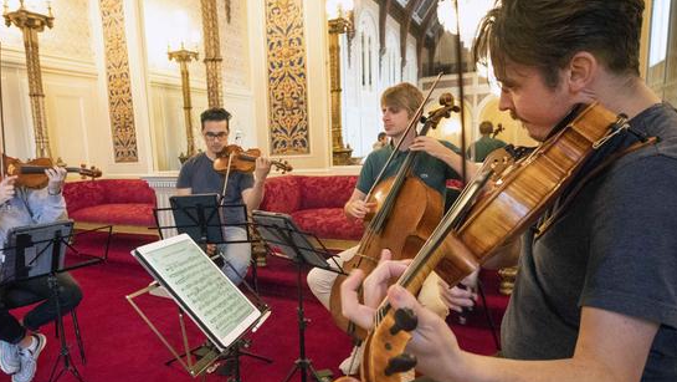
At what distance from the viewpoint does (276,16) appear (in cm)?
488

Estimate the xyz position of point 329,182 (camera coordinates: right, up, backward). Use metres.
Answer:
(-0.10, 0.09, -4.46)

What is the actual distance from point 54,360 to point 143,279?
5.89 ft

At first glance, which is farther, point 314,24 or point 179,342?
point 314,24

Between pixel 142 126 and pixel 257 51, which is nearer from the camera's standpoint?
pixel 257 51

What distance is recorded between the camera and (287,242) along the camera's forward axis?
192 cm

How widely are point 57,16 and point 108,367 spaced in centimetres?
579

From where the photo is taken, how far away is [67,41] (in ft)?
20.0

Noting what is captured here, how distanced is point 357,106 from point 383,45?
1.54 m

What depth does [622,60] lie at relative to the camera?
78 cm

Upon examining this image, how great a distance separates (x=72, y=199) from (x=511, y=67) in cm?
608

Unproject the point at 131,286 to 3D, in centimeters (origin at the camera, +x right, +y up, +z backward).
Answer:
(-219, -101, -410)

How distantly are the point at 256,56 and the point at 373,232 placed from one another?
3631 mm

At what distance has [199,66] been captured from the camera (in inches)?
292

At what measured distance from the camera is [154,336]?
9.70 feet

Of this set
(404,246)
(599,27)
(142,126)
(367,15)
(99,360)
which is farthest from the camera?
(367,15)

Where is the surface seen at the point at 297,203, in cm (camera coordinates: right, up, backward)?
(-46, -14, -449)

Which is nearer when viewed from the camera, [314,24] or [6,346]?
[6,346]

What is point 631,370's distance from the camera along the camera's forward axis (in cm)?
61

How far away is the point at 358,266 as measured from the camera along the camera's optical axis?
2.14m

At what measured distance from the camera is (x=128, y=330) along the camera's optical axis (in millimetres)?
3072

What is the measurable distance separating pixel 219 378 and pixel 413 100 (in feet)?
6.90

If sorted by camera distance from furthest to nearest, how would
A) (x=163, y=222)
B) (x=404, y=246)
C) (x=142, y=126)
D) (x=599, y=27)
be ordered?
(x=142, y=126) > (x=163, y=222) > (x=404, y=246) > (x=599, y=27)
